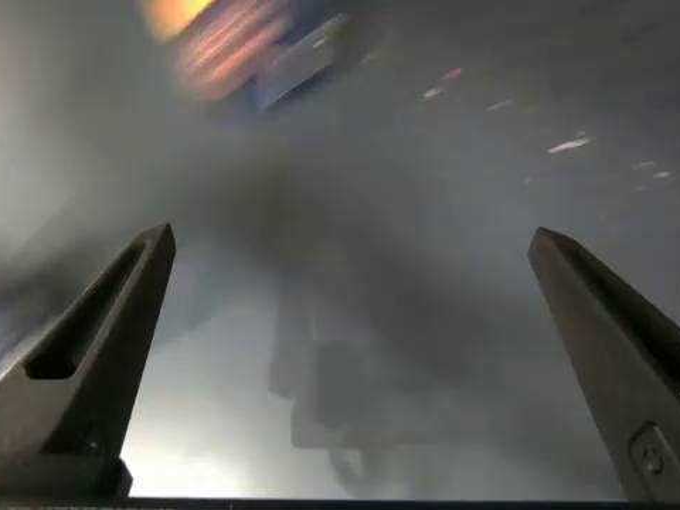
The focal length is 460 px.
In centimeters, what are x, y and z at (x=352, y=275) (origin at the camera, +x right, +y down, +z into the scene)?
(0.7, 1.2, 28.4)

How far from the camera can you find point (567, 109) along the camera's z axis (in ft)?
0.874

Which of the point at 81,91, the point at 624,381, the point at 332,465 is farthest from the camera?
the point at 81,91

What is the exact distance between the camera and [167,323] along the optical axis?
0.260 meters

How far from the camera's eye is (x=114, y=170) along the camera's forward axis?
0.296 m

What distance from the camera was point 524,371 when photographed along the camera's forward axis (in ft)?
0.887

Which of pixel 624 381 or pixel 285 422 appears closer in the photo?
pixel 624 381

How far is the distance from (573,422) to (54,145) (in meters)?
0.365

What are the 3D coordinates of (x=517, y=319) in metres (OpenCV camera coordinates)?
(0.107, 0.039, 0.283)

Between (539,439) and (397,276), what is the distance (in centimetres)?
11.9

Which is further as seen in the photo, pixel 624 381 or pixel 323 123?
pixel 323 123

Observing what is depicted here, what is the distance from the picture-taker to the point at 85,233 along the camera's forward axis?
27.6 centimetres

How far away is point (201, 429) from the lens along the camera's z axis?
0.790 ft

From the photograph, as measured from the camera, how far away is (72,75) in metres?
0.326

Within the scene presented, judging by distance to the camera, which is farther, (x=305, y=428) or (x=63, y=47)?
(x=63, y=47)

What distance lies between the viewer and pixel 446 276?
0.950 feet

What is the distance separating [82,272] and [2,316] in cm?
4.8

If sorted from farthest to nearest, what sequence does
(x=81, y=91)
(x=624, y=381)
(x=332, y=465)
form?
(x=81, y=91)
(x=332, y=465)
(x=624, y=381)

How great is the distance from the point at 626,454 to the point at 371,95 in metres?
0.273

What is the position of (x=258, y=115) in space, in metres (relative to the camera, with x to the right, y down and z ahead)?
(-0.057, -0.098, 0.321)

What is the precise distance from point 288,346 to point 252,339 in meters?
0.021

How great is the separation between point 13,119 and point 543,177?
0.360 metres

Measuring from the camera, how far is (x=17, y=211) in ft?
0.911
